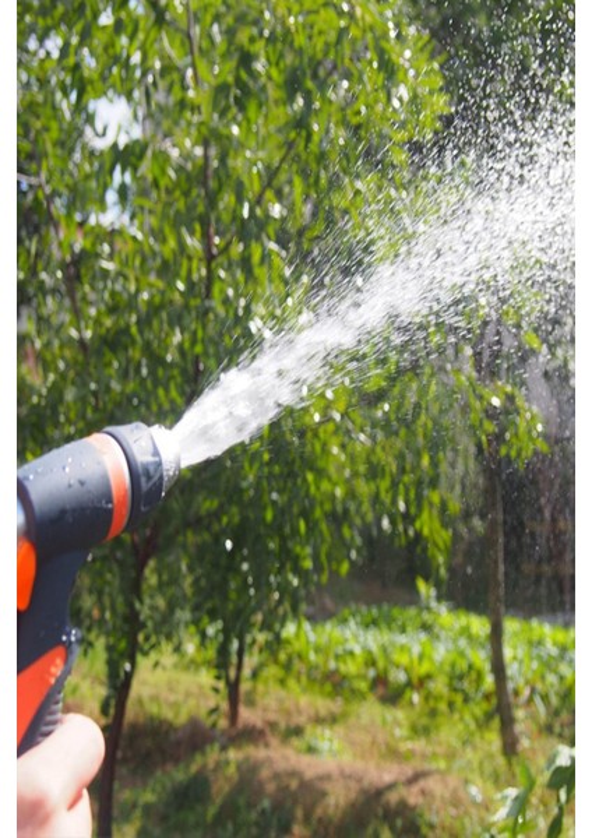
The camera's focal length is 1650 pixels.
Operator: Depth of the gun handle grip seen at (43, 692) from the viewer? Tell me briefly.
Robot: That's 26.5 inches.
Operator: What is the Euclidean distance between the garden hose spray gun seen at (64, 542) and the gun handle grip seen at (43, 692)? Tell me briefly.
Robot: It comes to 2.5 inches.
